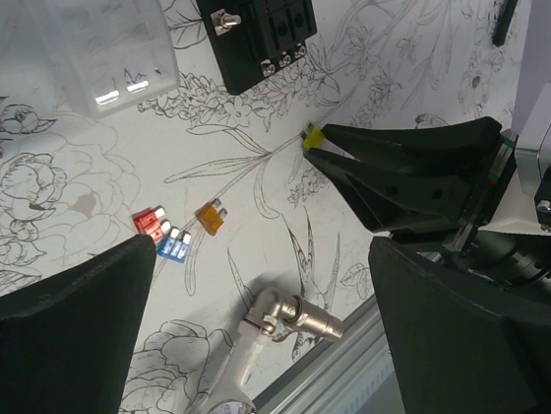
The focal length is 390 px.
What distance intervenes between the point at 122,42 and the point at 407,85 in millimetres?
293

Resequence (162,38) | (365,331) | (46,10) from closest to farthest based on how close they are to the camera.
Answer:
(46,10), (162,38), (365,331)

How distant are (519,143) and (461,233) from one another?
0.06 m

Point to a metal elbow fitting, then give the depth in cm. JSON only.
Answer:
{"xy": [293, 318], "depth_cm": 30.6}

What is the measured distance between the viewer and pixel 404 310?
0.371ft

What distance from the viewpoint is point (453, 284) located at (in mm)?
95

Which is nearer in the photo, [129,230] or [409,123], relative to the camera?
[129,230]

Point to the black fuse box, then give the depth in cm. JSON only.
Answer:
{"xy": [259, 18], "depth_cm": 21.1}

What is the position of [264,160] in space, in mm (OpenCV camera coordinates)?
(-8, -33, 271)

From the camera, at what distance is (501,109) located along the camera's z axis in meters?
0.58

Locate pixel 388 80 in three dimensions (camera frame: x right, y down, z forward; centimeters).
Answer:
(10.3, -11.6, 35.2)

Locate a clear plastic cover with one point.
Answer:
(101, 28)

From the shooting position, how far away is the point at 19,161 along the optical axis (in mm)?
167

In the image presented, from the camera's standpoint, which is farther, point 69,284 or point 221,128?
point 221,128

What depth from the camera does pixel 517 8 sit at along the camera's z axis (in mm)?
518

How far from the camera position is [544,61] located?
589mm

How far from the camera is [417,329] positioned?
0.10m

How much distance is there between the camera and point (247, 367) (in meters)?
0.28

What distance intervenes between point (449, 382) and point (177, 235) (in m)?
0.18

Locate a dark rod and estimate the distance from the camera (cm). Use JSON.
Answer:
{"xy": [505, 13], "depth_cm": 48.2}

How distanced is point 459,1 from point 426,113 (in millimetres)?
122
